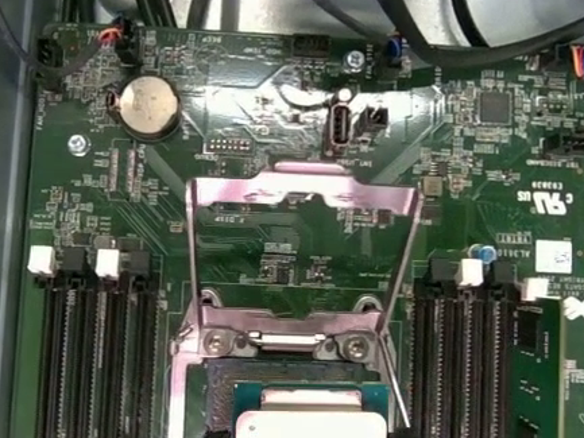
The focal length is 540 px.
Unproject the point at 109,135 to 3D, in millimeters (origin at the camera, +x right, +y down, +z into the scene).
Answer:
(-63, -29, 185)

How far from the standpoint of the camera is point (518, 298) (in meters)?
0.179

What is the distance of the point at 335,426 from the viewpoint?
0.480 feet

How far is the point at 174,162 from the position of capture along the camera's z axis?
0.186 metres

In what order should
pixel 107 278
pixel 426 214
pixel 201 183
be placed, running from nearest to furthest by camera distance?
pixel 201 183
pixel 107 278
pixel 426 214

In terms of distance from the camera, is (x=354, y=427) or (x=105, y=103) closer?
(x=354, y=427)

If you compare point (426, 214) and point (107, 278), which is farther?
point (426, 214)

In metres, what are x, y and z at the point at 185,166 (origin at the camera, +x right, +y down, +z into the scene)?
(-0.037, -0.018, 0.186)

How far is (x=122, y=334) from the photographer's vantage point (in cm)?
17.6

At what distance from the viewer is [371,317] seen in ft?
0.560

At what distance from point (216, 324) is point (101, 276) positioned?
0.131ft

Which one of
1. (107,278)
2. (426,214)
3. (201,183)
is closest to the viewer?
(201,183)

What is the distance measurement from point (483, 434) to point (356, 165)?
0.102 metres

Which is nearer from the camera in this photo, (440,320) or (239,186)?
(239,186)

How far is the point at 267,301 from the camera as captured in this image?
183mm

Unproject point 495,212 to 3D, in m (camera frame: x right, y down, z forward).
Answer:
(0.073, -0.002, 0.193)

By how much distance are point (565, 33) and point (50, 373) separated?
0.212 meters

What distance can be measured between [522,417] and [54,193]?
173 mm

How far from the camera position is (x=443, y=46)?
0.640 feet

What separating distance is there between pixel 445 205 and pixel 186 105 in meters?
0.098

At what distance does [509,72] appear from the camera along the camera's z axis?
19.8cm

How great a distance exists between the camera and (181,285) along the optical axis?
18.2cm
